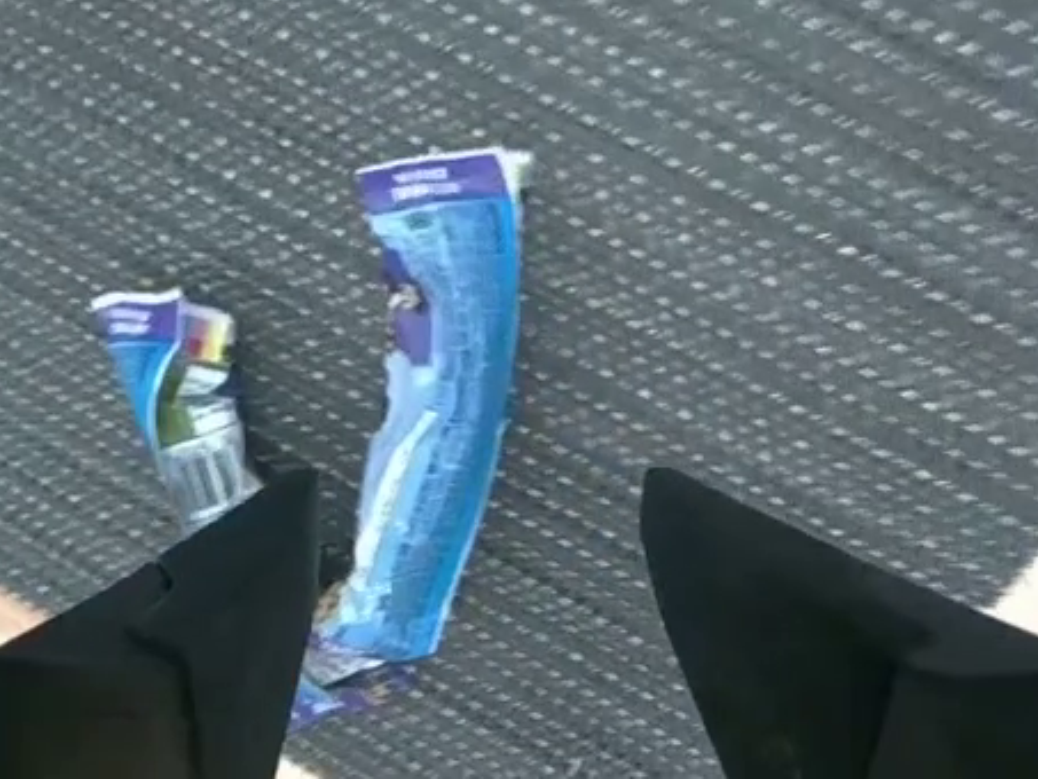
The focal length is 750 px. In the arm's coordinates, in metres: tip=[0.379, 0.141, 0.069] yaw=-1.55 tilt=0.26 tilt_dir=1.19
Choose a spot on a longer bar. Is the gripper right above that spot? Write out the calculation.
Longer bar: at (434, 402)
Spot straight below the gripper: (531, 369)
Gap right in the image ~ -0.017 m
Gap up in the image ~ 0.000 m
Image right, in the arm's axes = (cos(yaw), sin(yaw)) = (cos(-1.55), sin(-1.55)) = (0.021, -1.000)
Image up, in the arm's axes = (-sin(yaw), cos(yaw)) = (1.000, 0.021)
Move = gap right * image right + gap up * image up = -0.017 * (0.021, -1.000) + 0.000 * (1.000, 0.021) = (0.000, 0.017) m
Target = tip + move = (0.379, 0.141) + (0.000, 0.017) = (0.379, 0.158) m
Distance to move = sqrt(0.000**2 + 0.017**2) = 0.017 m
Lined up (within 0.02 m)? 0.017 < 0.02, so yes
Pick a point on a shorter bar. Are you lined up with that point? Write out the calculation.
Shorter bar: at (177, 402)
Spot straight below the gripper: (531, 369)
Gap right in the image ~ -0.080 m
Gap up in the image ~ -0.006 m
Image right, in the arm's axes = (cos(yaw), sin(yaw)) = (cos(-1.55), sin(-1.55)) = (0.021, -1.000)
Image up, in the arm's axes = (-sin(yaw), cos(yaw)) = (1.000, 0.021)
Move = gap right * image right + gap up * image up = -0.080 * (0.021, -1.000) + (-0.006) * (1.000, 0.021) = (-0.008, 0.080) m
Target = tip + move = (0.379, 0.141) + (-0.008, 0.080) = (0.371, 0.221) m
Distance to move = sqrt((-0.008)**2 + 0.080**2) = 0.080 m
Lined up (within 0.02 m)? 0.080 >= 0.02, so no
